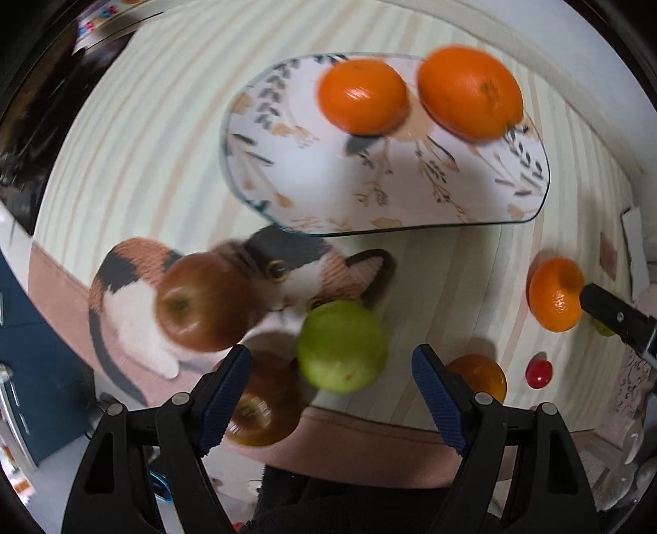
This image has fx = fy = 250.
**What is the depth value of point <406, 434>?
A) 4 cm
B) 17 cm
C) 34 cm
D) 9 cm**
B) 17 cm

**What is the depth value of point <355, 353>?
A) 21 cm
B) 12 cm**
B) 12 cm

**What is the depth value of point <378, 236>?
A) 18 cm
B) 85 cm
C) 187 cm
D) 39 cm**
A) 18 cm

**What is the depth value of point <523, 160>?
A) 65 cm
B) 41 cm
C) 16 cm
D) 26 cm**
C) 16 cm

